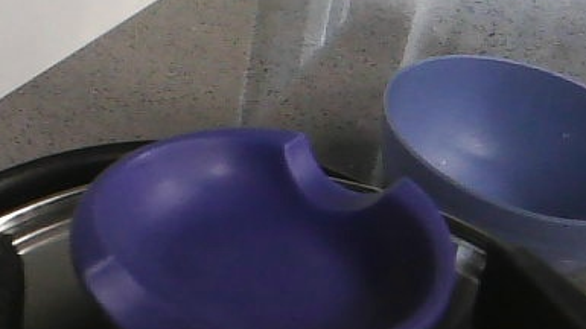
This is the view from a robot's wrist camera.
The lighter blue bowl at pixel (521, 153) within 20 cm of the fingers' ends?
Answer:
no
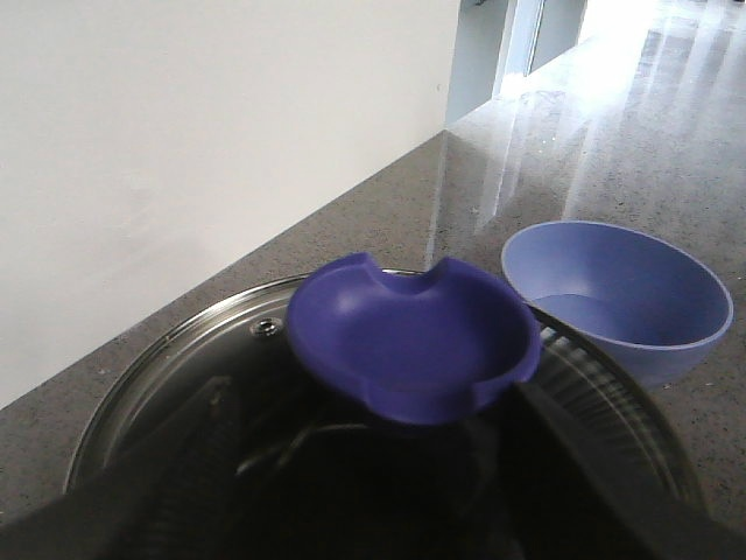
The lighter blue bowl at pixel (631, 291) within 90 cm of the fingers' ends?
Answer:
yes
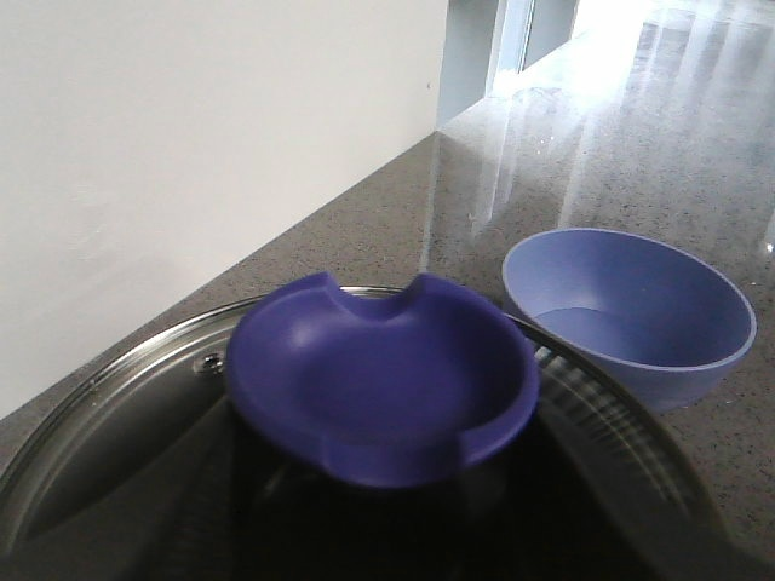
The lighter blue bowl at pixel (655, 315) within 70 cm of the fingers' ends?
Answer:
yes
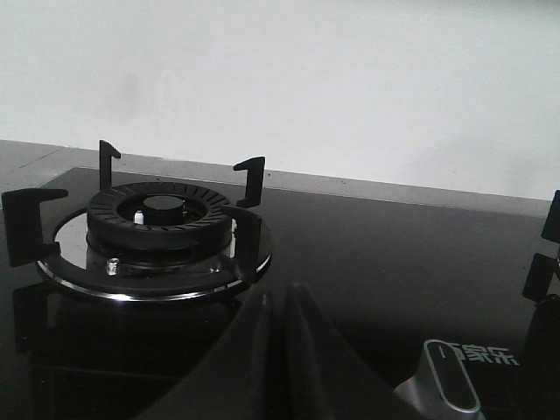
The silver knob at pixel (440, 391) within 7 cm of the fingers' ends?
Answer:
no
